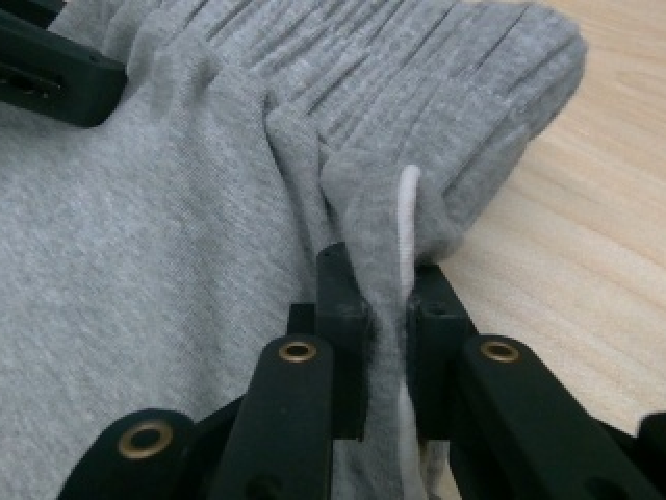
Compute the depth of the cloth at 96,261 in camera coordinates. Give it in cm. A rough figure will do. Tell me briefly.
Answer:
11 cm from the camera.
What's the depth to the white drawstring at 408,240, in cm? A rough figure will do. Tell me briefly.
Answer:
Approximately 9 cm.
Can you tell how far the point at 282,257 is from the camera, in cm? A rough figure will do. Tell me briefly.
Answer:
Around 10 cm.
